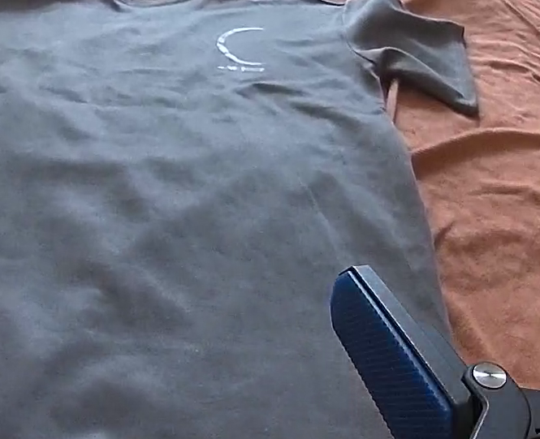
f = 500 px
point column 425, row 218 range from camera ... 38.9 centimetres.
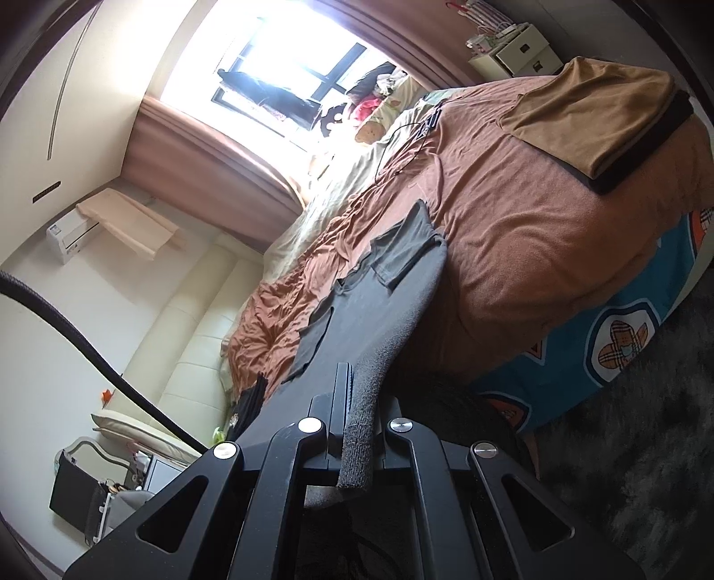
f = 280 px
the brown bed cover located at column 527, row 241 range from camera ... 28.7 centimetres.
